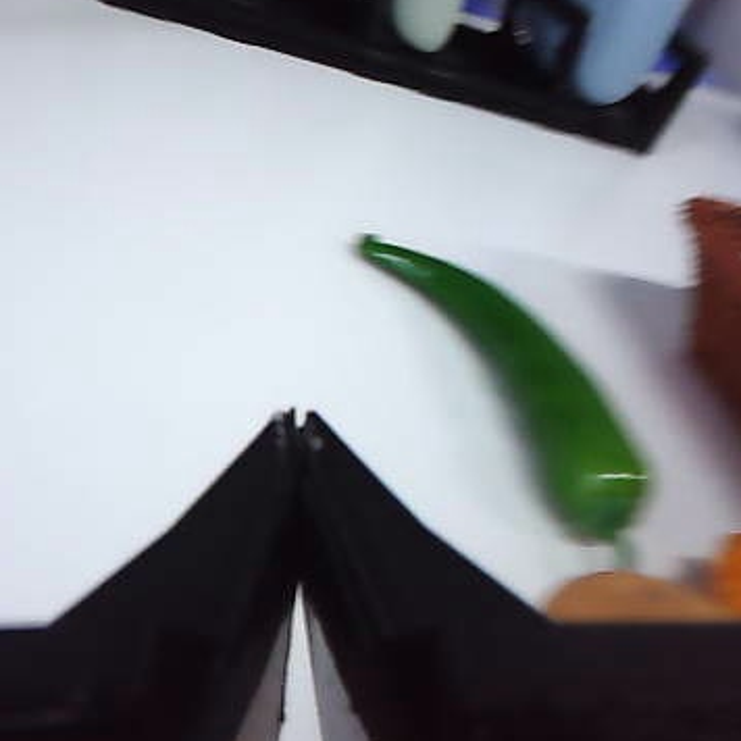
Query: What's the lateral misalignment of the green cucumber located at (523, 379) relative to the jaws in cm?
Result: 8.4 right
Query: Along the approach direction, how far is the green cucumber located at (523, 379) past the fingertips in cm?
Result: 19.5
